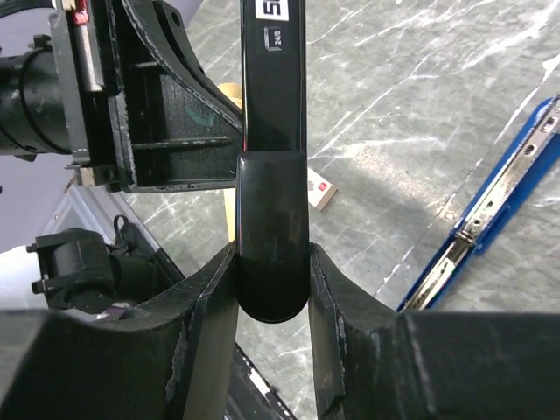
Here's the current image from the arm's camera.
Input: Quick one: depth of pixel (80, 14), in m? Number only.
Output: 0.154
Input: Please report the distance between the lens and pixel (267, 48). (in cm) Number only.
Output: 13.7
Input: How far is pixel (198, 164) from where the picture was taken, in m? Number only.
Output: 0.179
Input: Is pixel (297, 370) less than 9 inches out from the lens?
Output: No.
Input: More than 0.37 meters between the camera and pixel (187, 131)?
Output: No.
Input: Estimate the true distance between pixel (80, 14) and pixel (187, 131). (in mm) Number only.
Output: 68
